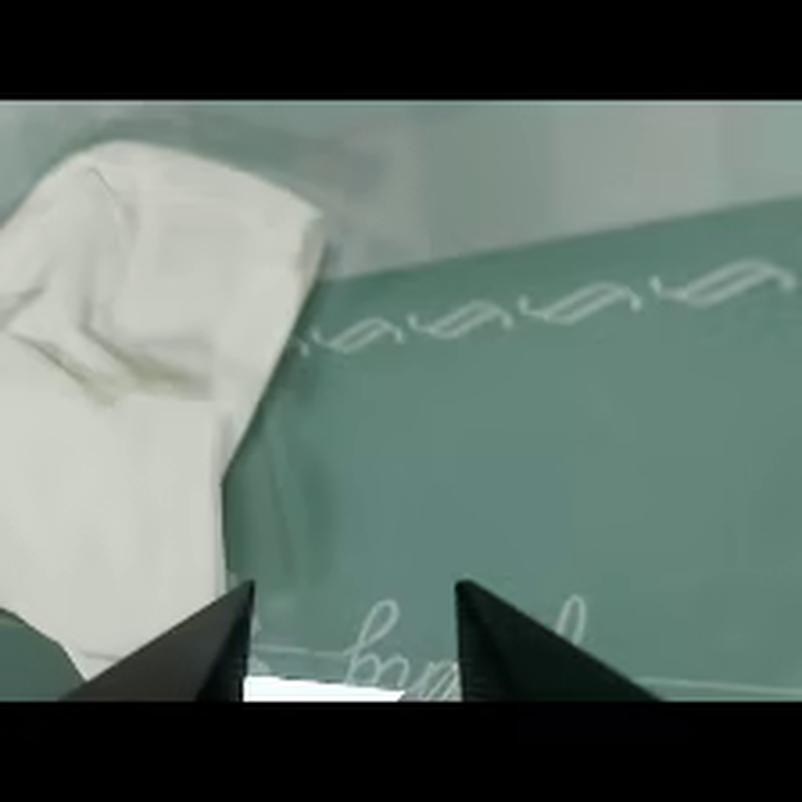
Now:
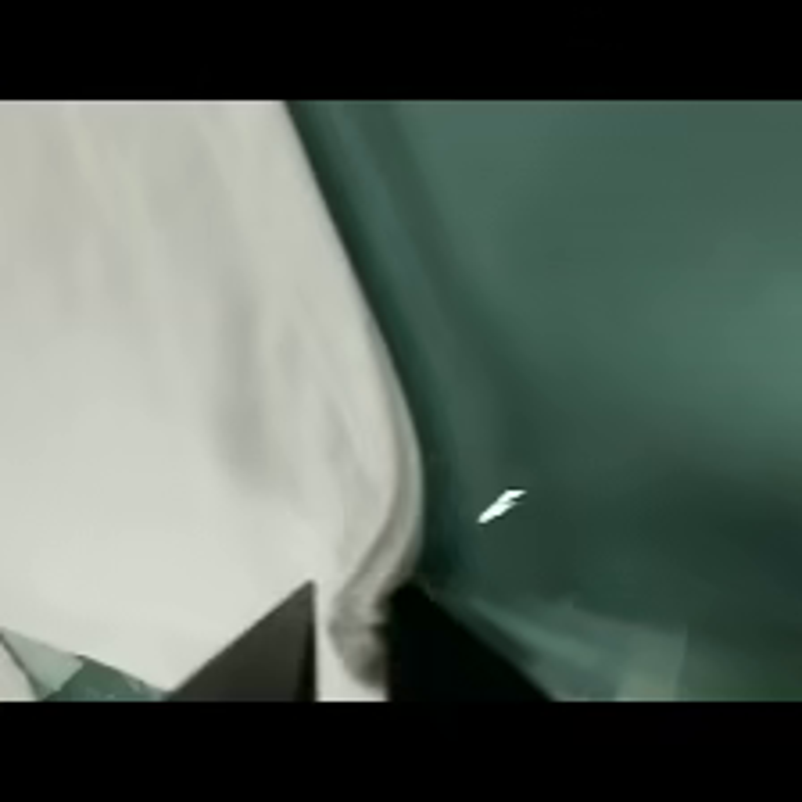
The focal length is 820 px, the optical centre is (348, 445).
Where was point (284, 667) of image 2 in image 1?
on the gripper
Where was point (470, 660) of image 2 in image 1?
on the gripper
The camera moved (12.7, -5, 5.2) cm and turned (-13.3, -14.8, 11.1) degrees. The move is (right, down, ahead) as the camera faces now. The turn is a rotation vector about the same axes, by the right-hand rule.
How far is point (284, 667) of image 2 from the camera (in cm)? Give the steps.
Match in image 1: it moves with the camera, so can't triangulate
Depth: about 14.5 cm
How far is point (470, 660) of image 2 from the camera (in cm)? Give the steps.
Match in image 1: it moves with the camera, so can't triangulate
Depth: about 14.8 cm
